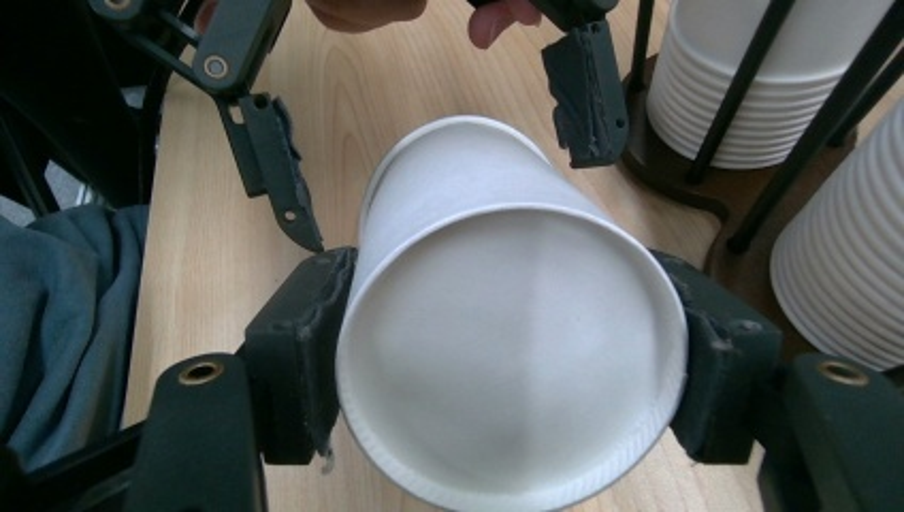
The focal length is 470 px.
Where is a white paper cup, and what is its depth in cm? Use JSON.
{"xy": [512, 353], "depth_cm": 7.1}
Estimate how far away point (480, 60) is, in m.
0.292
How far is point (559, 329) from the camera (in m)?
0.071
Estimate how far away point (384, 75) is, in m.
0.301
